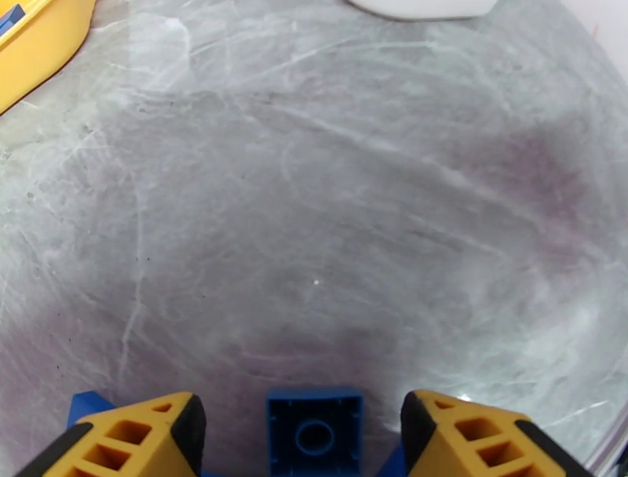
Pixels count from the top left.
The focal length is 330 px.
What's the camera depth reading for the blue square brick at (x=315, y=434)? 9.9 cm
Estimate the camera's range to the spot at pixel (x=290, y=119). 14.7 cm
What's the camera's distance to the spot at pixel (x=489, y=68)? 17.0 cm
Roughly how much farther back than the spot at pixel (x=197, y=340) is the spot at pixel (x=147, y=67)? 3.2 cm
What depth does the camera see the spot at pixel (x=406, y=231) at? 13.7 cm
